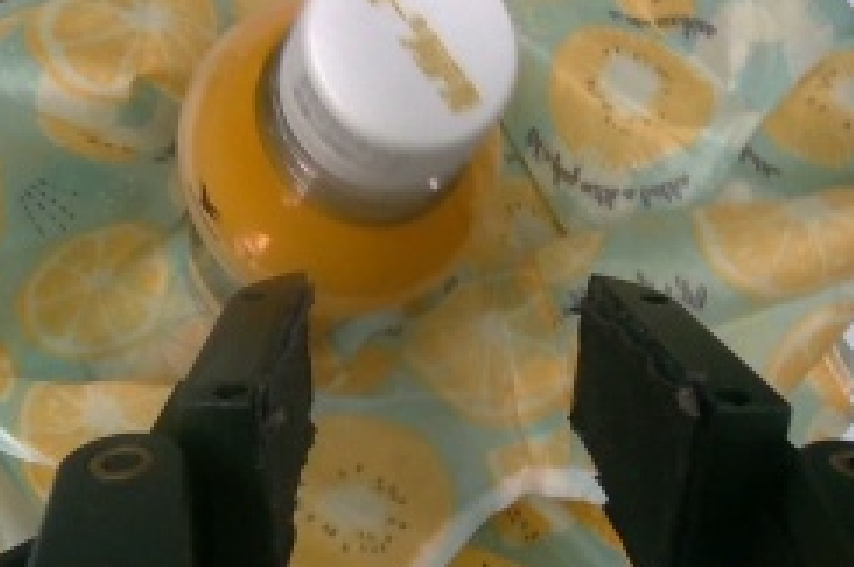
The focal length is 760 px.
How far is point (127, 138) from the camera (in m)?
0.182
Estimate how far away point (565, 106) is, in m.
0.220
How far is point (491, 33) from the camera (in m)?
0.106
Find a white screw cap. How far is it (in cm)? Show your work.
Pixel: (365, 131)
Endpoints: (295, 22), (484, 136)
Apparent span = sqrt((484 - 295)**2 + (136 - 22)**2) = 221 px
True span ~ 3.0 cm
Depth = focal length * true span / apparent span = 760 * 3.0 / 221 = 10.3 cm
